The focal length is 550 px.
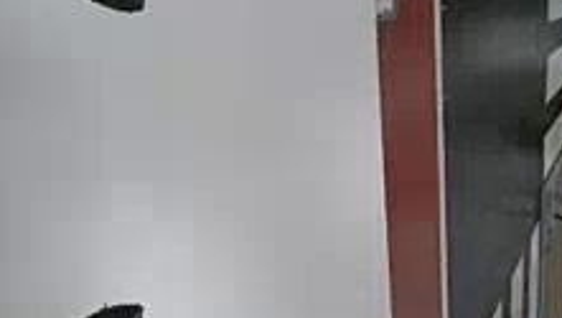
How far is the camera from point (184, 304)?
375 millimetres

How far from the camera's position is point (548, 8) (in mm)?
5654

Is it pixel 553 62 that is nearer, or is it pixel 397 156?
pixel 397 156

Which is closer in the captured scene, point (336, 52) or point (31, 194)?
point (31, 194)

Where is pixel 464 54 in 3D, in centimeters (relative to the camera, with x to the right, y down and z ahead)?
(118.0, -67.5, 341.9)

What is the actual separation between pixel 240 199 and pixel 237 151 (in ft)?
0.117

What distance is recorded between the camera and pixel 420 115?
2.942m

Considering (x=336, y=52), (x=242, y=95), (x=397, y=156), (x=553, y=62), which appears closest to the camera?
(x=242, y=95)

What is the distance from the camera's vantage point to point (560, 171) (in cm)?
680.4

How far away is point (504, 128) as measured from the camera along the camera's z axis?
442.8 cm

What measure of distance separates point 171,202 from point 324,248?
0.653 ft

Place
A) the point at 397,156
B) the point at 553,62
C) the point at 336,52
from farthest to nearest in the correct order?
the point at 553,62 → the point at 397,156 → the point at 336,52

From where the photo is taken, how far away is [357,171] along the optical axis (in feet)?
1.833

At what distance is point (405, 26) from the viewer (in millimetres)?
2759

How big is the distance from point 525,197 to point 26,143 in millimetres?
5616

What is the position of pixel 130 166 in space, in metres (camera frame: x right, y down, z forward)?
(-0.084, 0.004, 0.333)

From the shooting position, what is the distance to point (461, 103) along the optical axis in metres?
3.415

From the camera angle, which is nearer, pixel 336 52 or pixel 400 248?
pixel 336 52

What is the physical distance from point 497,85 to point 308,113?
4059 millimetres

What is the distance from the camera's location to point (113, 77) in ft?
1.044

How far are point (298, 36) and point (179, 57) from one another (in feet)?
0.440

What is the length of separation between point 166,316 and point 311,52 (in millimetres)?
242

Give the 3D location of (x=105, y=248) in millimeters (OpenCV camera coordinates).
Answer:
(-95, 49, 322)
